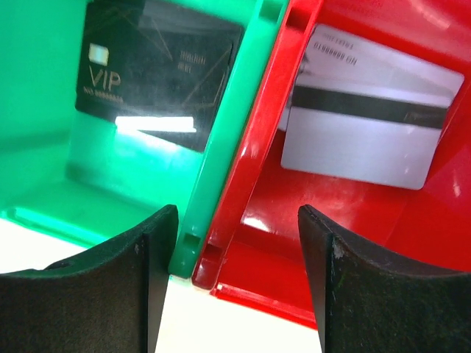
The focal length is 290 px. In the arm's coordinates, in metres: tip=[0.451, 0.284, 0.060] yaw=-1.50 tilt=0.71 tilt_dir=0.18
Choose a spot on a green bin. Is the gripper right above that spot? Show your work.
Green bin: pixel (44, 147)
Where the gripper would land: (238, 211)
Offset right in the picture ≈ -0.114 m
Offset up in the picture ≈ 0.032 m
Picture right, in the arm's axes = (cos(yaw), sin(yaw)) = (cos(-1.50), sin(-1.50)) = (0.071, -0.997)
Picture up, in the arm's axes = (-sin(yaw), cos(yaw)) = (0.997, 0.071)
Move = offset right * picture right + offset up * picture up = -0.114 * (0.071, -0.997) + 0.032 * (0.997, 0.071) = (0.024, 0.116) m
Target = tip + move = (0.451, 0.284) + (0.024, 0.116) = (0.475, 0.400) m
Length of the move = sqrt(0.024^2 + 0.116^2) = 0.118 m
Lined up (within 0.02 m)? 0.118 >= 0.02, so no
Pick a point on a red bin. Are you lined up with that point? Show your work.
Red bin: pixel (294, 243)
Where the gripper would land: (238, 211)
Offset right in the picture ≈ 0.034 m
Offset up in the picture ≈ -0.034 m
Picture right, in the arm's axes = (cos(yaw), sin(yaw)) = (cos(-1.50), sin(-1.50)) = (0.071, -0.997)
Picture up, in the arm's axes = (-sin(yaw), cos(yaw)) = (0.997, 0.071)
Move = offset right * picture right + offset up * picture up = 0.034 * (0.071, -0.997) + (-0.034) * (0.997, 0.071) = (-0.031, -0.036) m
Target = tip + move = (0.451, 0.284) + (-0.031, -0.036) = (0.420, 0.248) m
Length of the move = sqrt((-0.031)^2 + (-0.036)^2) = 0.048 m
Lined up (within 0.02 m)? 0.048 >= 0.02, so no
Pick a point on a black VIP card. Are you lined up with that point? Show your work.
Black VIP card: pixel (154, 73)
Where the gripper would land: (238, 211)
Offset right in the picture ≈ -0.051 m
Offset up in the picture ≈ 0.074 m
Picture right, in the arm's axes = (cos(yaw), sin(yaw)) = (cos(-1.50), sin(-1.50)) = (0.071, -0.997)
Picture up, in the arm's axes = (-sin(yaw), cos(yaw)) = (0.997, 0.071)
Move = offset right * picture right + offset up * picture up = -0.051 * (0.071, -0.997) + 0.074 * (0.997, 0.071) = (0.070, 0.056) m
Target = tip + move = (0.451, 0.284) + (0.070, 0.056) = (0.521, 0.340) m
Length of the move = sqrt(0.070^2 + 0.056^2) = 0.090 m
Lined up (within 0.02 m)? 0.090 >= 0.02, so no
